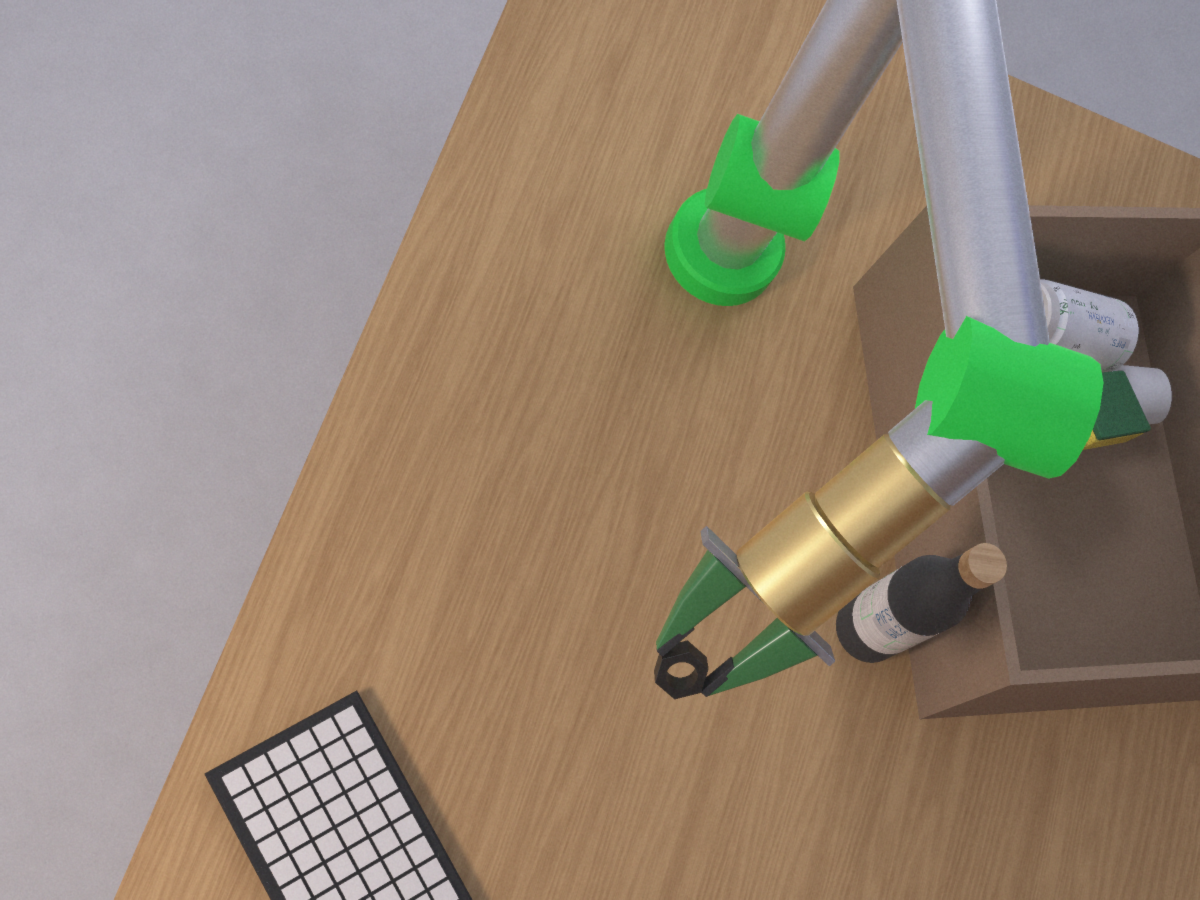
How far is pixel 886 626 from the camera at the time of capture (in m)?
1.270

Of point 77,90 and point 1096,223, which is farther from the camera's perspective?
point 77,90

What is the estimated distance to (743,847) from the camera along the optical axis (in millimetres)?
1284

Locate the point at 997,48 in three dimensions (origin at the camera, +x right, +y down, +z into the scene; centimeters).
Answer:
(25.2, -25.4, 100.5)

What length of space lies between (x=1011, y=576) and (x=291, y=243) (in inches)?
41.39

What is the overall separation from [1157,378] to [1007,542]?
0.204 meters

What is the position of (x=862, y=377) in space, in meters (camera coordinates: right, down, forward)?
(0.238, -0.066, 1.442)

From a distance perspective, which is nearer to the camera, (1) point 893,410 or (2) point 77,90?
(1) point 893,410

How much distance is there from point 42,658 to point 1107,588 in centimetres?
116.0

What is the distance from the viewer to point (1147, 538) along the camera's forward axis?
1.451 m

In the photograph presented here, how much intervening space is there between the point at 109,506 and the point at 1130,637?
1.153 meters

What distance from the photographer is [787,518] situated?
101.7 cm

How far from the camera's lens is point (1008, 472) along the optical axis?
1.441m

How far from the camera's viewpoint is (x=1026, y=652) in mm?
1389

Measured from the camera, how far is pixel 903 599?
122.8 cm

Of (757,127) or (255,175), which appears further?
(255,175)

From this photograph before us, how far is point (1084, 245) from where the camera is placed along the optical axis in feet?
4.598

